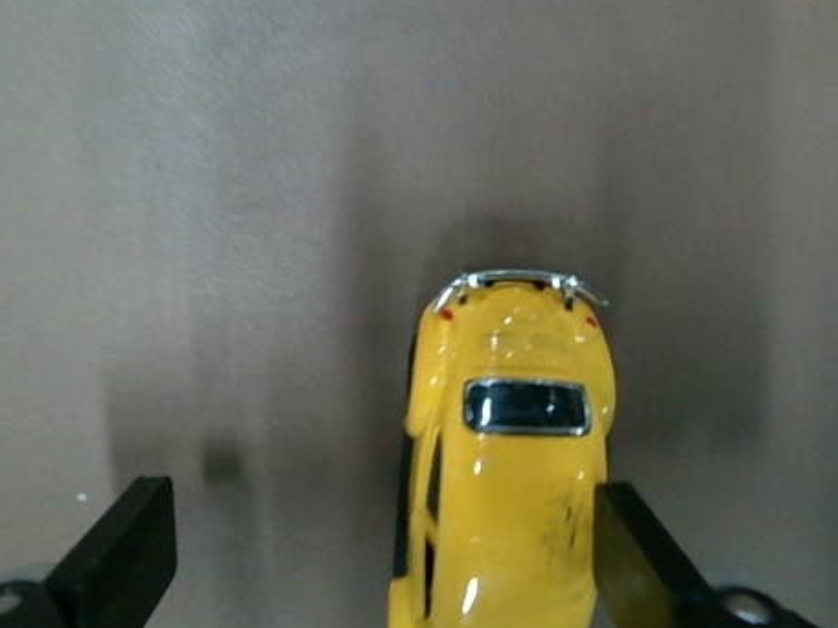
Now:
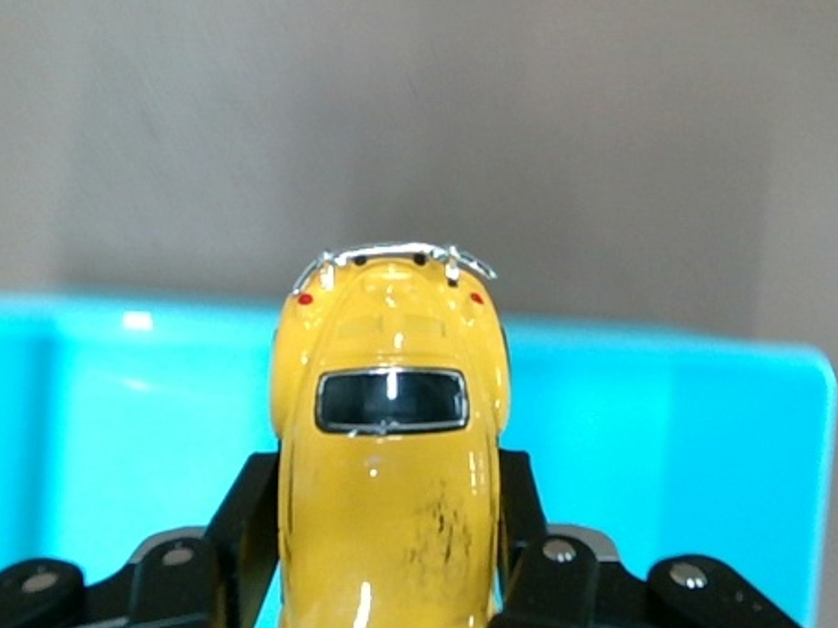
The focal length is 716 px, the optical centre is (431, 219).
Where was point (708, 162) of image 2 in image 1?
out of view
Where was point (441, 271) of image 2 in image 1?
moved
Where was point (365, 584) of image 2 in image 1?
moved
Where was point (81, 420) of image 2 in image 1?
out of view
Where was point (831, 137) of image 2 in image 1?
out of view
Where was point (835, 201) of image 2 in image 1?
out of view
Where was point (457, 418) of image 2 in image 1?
moved
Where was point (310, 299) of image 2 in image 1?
moved
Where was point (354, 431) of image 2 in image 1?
moved
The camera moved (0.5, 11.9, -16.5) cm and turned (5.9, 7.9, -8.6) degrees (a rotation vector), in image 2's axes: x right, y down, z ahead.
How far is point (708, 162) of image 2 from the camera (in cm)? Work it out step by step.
In image 1: out of view, so can't triangulate
Estimated depth ≈ 36.4 cm
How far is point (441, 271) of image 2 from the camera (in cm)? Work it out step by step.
In image 1: it moved, so can't triangulate
Estimated depth ≈ 14.3 cm
